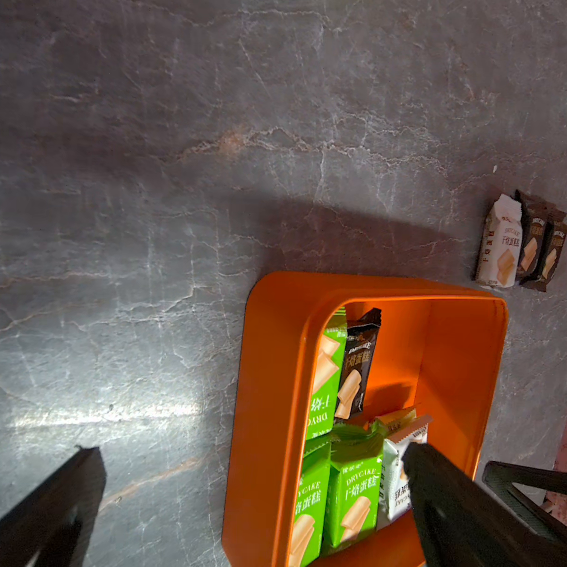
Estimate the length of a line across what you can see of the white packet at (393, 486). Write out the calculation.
True span ≈ 7.9 cm
Endpoints: (383, 526), (410, 421)
Apparent span = √((410 − 383)² + (526 − 421)²) = 108 px
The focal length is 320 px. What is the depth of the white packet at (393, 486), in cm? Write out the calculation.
Depth = focal length × true span / apparent span = 320 × 7.9 / 108 = 23.4 cm
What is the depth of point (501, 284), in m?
0.307
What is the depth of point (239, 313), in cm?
18.5
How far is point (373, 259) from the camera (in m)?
0.235
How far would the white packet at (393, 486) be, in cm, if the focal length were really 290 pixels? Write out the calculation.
Depth = focal length × true span / apparent span = 290 × 7.9 / 108 = 21.2 cm
